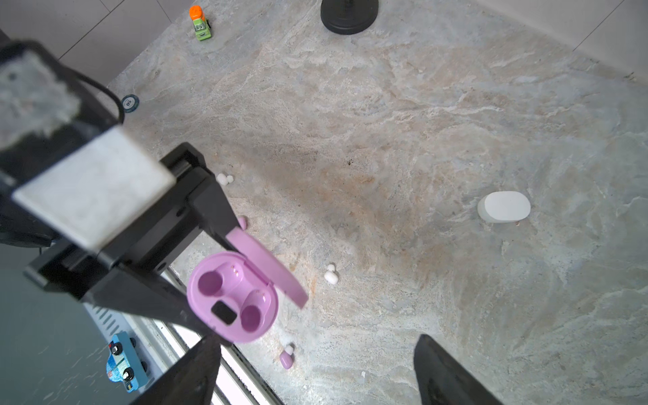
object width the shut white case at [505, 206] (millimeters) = 43
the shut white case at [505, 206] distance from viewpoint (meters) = 0.318
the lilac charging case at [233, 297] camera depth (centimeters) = 13.4
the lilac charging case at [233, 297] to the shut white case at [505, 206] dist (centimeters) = 37.2
